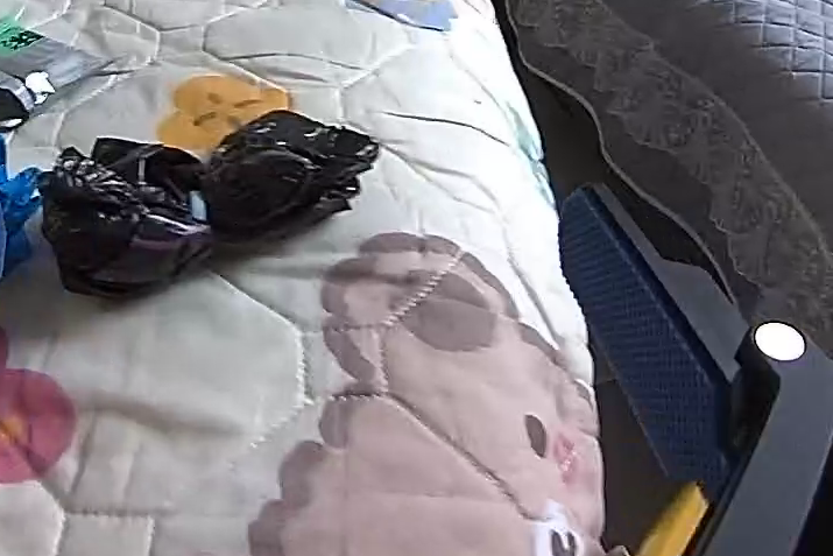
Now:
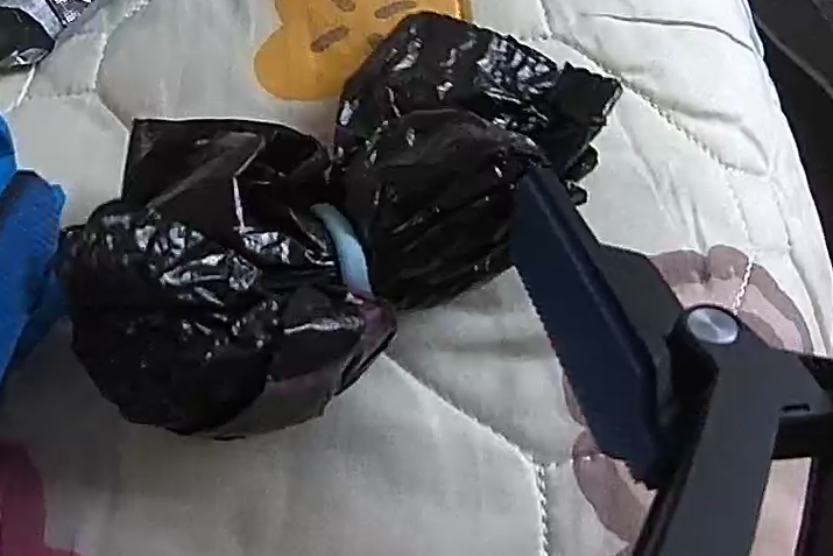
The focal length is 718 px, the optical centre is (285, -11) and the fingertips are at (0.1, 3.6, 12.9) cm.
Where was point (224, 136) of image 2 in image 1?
[139, 146]
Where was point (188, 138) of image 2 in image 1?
[114, 148]
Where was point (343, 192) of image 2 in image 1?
[202, 181]
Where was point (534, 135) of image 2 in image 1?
[316, 163]
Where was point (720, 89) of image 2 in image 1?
[462, 159]
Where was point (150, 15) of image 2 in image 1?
[93, 104]
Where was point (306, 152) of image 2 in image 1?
[186, 161]
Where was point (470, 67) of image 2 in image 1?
[284, 131]
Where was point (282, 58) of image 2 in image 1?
[175, 128]
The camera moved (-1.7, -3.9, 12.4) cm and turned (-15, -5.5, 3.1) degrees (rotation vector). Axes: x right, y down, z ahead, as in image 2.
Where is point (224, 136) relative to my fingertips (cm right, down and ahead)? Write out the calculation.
Same point in image 1: (139, 146)
Lens distortion: small
Corrected for the turn = (139, 146) rotated by (15, 5.5, -3.1) degrees = (216, -40)
Disparity in y = -40 - 136 = -176 px
Pixels from centre = -40 - (-11) = -29 px
Depth = (focal length * move down - pixels from centre * move ahead) / disparity = (718 * (-3.9) - (-29) * 12.4) / (-176) = (-2800.2 - (-359.6)) / (-176) = -2440.6 / (-176) = 13.9 cm
Right of the camera = (x - centre x) * depth / focal length = (224 - 285) * 13.9 / 718 = -1.2 cm
Down from the camera = (y - centre y) * depth / focal length = (136 - (-11)) * 13.9 / 718 = 2.8 cm
From the fingertips = (right, down, depth) - fingertips = (-1.2, 2.8, 13.9) - (0.1, 3.6, 12.9) = (-1.3, -0.8, 1.0) cm
Would the fingertips close on that exact spot? maybe
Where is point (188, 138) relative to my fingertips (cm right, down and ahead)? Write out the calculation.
Same point in image 1: (114, 148)
Lens distortion: small
Corrected for the turn = (114, 148) rotated by (15, 5.5, -3.1) degrees = (192, -37)
Disparity in y = -37 - 138 = -175 px
Pixels from centre = -37 - (-11) = -26 px
Depth = (focal length * move down - pixels from centre * move ahead) / disparity = (718 * (-3.9) - (-26) * 12.4) / (-175) = (-2800.2 - (-322.4)) / (-175) = -2477.8 / (-175) = 14.2 cm
Right of the camera = (x - centre x) * depth / focal length = (188 - 285) * 14.2 / 718 = -1.9 cm
Down from the camera = (y - centre y) * depth / focal length = (138 - (-11)) * 14.2 / 718 = 2.9 cm
From the fingertips = (right, down, depth) - fingertips = (-1.9, 2.9, 14.2) - (0.1, 3.6, 12.9) = (-2.0, -0.7, 1.3) cm
Would the fingertips close on that exact spot? maybe
